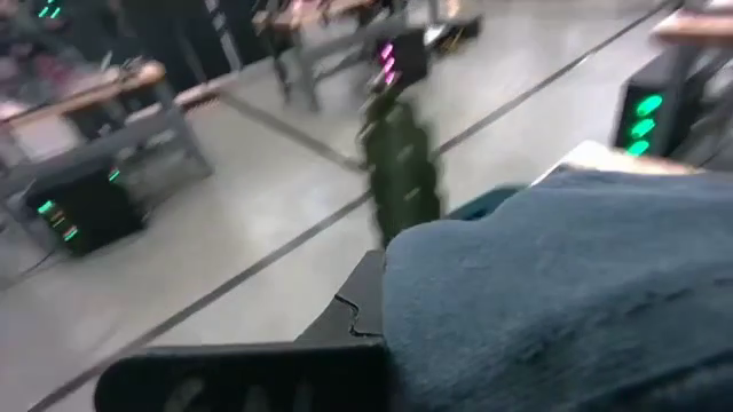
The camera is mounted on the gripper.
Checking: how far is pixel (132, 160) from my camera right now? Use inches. 109.8 in
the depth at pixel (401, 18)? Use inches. 137.4 in
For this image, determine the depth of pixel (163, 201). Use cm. 278.8 cm
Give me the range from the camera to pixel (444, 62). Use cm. 390.5 cm
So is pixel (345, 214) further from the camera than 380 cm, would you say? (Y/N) N
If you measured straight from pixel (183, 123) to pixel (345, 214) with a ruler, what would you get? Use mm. 1454 mm
